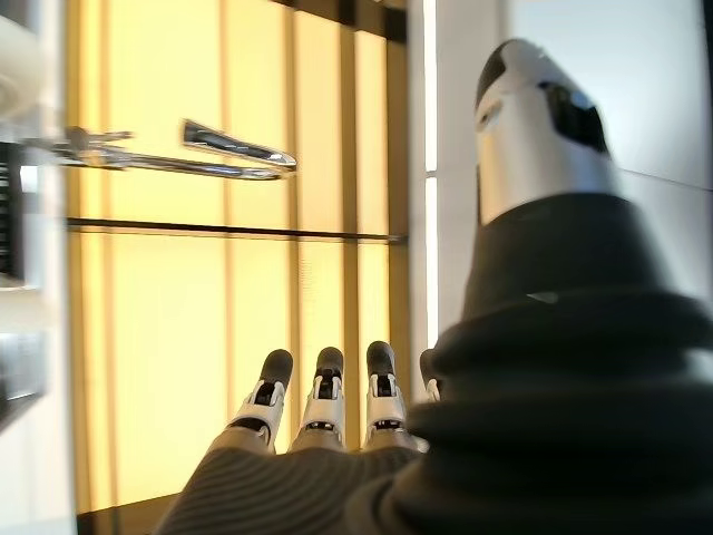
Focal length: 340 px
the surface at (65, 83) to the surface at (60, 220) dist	24 cm
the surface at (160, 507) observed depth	64 cm
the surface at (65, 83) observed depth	59 cm
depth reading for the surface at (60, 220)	58 cm
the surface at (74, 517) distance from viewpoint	60 cm
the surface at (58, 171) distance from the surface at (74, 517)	61 cm
